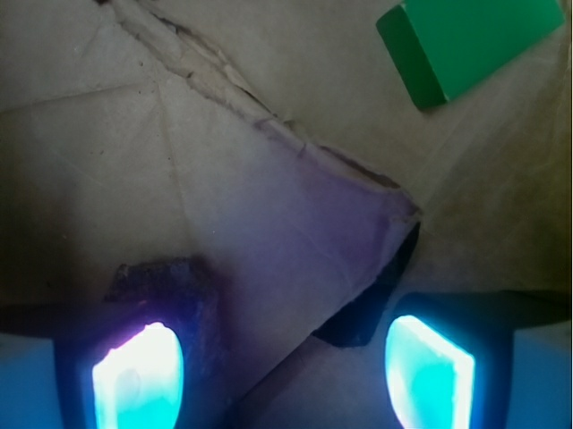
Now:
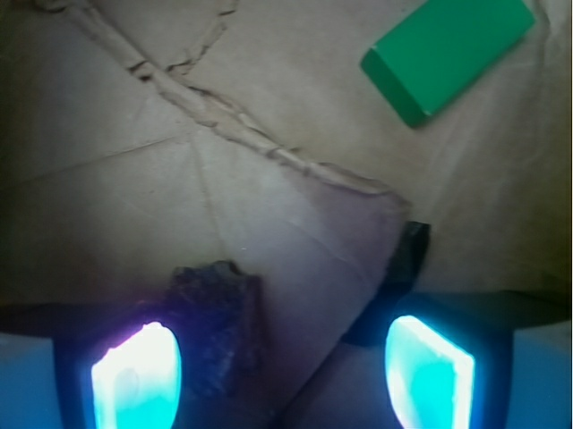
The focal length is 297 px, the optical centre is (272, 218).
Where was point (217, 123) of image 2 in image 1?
[193, 74]
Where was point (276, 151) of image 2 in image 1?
[267, 122]
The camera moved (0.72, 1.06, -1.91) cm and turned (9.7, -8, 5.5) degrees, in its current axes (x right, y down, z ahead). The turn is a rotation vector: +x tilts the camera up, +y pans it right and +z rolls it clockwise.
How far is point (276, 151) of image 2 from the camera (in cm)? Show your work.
Same point in image 1: (267, 122)
Lens distortion: small
Corrected for the turn = (267, 122) rotated by (-9.7, 8, -5.5) degrees = (302, 174)
Disparity in x = 302 - 276 = 26 px
Pixels from centre = 302 - 272 = 30 px
Depth = (focal length × move right - pixels from centre × move ahead) / disparity = (297 × 0.72 - 30 × (-1.91)) / 26 = (213.84 - (-57.3)) / 26 = 271.14 / 26 = 10.4 cm
